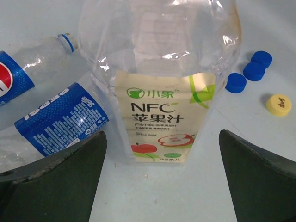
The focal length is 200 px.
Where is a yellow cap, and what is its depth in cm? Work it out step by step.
Position in the image: (278, 104)
Endpoints: (269, 98), (288, 112)
Apparent size = √((288 − 269)² + (112 − 98)²) = 24 px
Actual size ≈ 3.0 cm
Distance = focal length × actual size ÷ apparent size = 200 × 3.0 ÷ 24 = 25.0 cm
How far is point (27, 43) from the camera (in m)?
0.28
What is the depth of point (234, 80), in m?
0.29
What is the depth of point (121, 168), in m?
0.23
